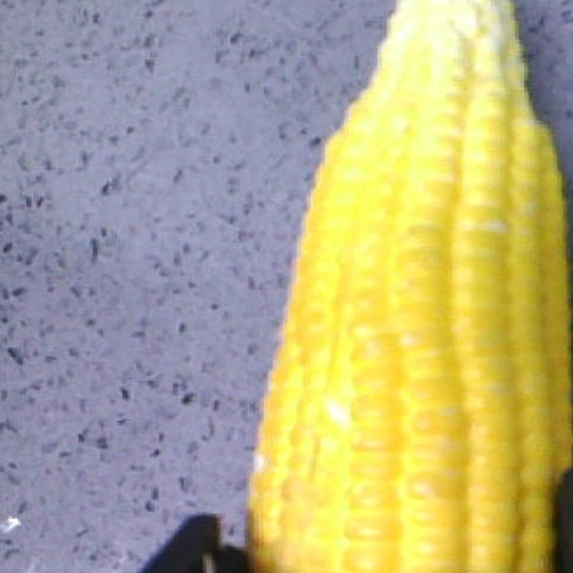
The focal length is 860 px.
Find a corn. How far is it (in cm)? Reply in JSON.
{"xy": [414, 439], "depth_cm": 11.1}
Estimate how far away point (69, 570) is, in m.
0.163
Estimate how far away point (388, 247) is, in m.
0.122
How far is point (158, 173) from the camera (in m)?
0.178
